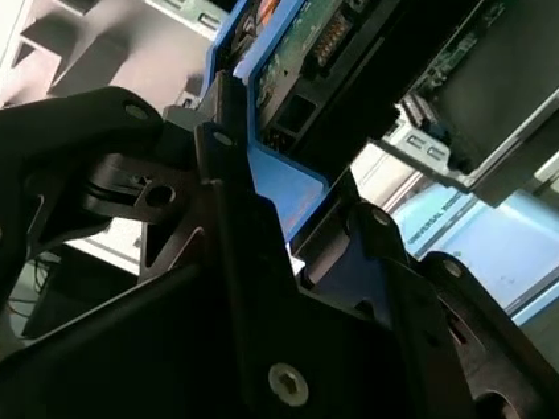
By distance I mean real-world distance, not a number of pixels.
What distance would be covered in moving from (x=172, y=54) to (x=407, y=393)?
41.3cm

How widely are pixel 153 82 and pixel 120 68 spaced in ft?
0.105

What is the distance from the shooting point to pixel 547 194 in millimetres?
556

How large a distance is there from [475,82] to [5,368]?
406 millimetres

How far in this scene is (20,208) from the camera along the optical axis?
74 millimetres

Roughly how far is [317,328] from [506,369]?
4.4cm

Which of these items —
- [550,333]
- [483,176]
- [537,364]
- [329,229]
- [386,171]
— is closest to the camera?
[537,364]

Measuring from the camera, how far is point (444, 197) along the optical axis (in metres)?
0.503

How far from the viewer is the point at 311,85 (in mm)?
135

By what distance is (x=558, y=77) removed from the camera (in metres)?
0.312

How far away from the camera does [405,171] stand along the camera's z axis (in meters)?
0.531

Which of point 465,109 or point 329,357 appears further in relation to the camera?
point 465,109

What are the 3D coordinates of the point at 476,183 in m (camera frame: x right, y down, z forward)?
(0.124, -0.017, 0.342)

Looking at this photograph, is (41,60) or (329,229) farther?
(41,60)

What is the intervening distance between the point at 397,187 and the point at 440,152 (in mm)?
222

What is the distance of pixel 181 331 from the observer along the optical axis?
0.076 metres

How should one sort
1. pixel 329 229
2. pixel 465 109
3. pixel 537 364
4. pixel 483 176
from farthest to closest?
pixel 465 109
pixel 483 176
pixel 329 229
pixel 537 364

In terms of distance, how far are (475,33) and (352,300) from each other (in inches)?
15.31

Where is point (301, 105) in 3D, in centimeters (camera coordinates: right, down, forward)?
(0.6, -2.8, 13.8)

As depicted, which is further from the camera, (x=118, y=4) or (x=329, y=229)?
(x=118, y=4)

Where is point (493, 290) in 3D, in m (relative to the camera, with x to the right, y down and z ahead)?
(0.232, 0.087, 0.599)

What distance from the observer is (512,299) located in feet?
2.006

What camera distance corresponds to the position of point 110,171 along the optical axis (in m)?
0.103
